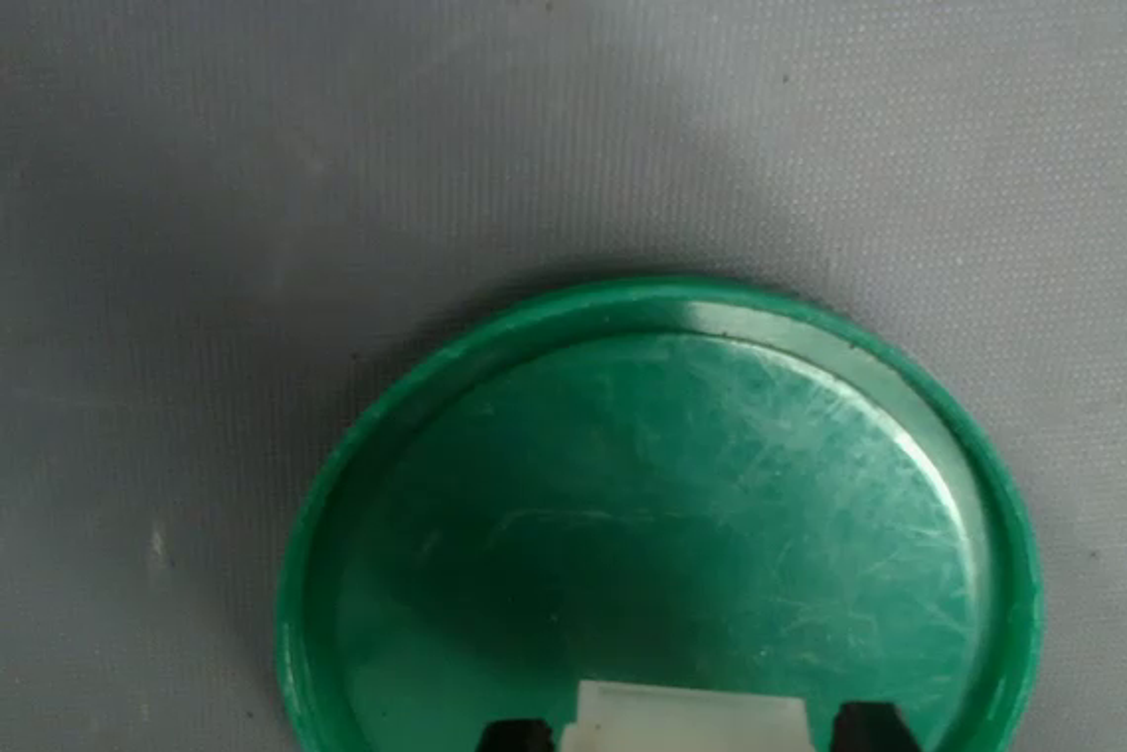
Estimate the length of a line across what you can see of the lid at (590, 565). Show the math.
True span ≈ 8.6 cm
Edge pixels: (278, 600), (1027, 518)
Apparent span = √((1027 − 278)² + (600 − 518)²) = 753 px
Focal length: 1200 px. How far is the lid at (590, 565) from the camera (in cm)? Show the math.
Distance from the camera = focal length × true span ÷ apparent span = 1200 × 8.6 ÷ 753 = 13.7 cm
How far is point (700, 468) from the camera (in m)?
0.134
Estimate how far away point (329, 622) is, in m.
0.141
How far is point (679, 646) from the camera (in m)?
0.142
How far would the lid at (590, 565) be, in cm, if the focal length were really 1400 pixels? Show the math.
Distance from the camera = focal length × true span ÷ apparent span = 1400 × 8.6 ÷ 753 = 16.0 cm
